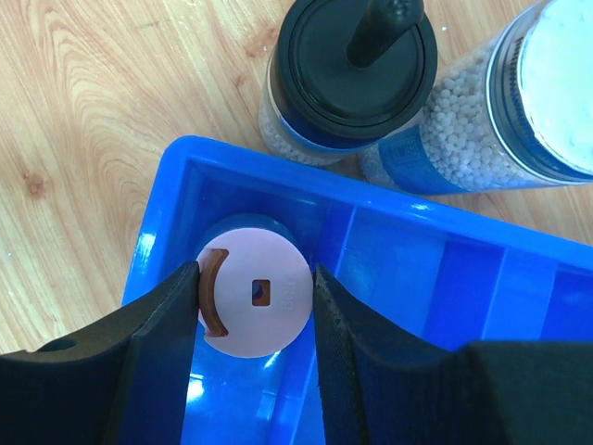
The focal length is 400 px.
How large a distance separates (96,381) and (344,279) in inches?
8.19

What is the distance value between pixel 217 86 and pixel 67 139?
0.322 ft

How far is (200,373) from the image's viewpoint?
0.821 feet

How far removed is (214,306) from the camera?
141 millimetres

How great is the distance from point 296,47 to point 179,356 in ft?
0.37

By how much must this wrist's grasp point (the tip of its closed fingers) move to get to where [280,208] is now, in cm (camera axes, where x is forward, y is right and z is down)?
(9.9, 0.5, -2.7)

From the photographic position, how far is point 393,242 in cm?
26.3

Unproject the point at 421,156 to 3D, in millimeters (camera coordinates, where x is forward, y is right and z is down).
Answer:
(178, 54, -29)

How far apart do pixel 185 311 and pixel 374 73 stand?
107mm

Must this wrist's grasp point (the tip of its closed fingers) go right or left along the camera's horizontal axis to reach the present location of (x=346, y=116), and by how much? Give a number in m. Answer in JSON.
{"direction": "right", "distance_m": 0.034}

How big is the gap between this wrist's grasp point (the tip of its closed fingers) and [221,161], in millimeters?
50

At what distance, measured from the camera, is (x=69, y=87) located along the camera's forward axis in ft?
0.77

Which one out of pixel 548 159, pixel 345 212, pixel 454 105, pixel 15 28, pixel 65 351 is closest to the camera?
pixel 65 351

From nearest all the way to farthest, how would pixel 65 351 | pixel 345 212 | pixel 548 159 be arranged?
pixel 65 351 → pixel 548 159 → pixel 345 212

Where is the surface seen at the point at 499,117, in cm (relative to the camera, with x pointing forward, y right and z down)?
(12.5, 6.2, -3.2)

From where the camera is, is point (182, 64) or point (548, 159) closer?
point (548, 159)

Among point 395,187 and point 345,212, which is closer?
point 345,212

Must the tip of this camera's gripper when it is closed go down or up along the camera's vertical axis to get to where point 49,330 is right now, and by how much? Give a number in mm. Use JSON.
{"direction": "down", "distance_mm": 49}

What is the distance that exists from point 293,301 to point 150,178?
14.5 centimetres

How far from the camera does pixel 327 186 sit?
0.17 meters

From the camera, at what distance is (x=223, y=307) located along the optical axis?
0.466ft

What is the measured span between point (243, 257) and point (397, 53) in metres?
0.09

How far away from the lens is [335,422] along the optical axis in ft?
0.30

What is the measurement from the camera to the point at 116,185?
0.790ft

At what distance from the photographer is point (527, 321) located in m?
0.28

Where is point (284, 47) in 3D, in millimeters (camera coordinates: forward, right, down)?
(145, -4, -64)
